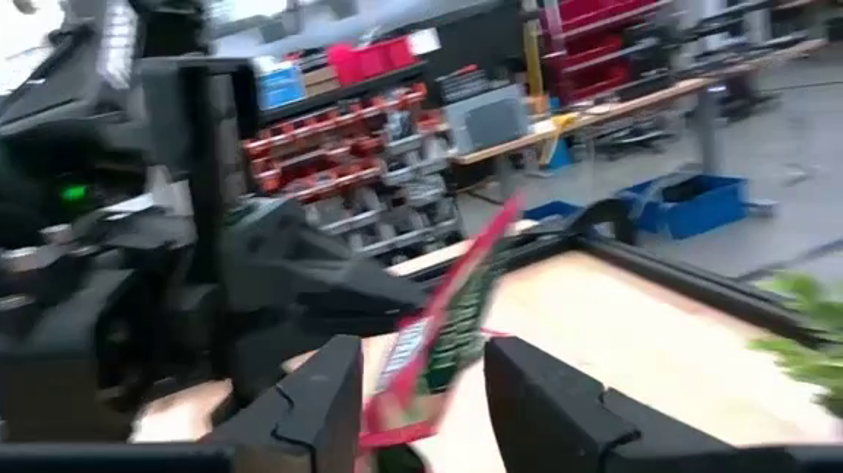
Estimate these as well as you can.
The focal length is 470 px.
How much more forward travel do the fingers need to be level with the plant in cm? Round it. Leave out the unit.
6
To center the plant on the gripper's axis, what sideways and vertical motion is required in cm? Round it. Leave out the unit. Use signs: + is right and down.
[16, 5]
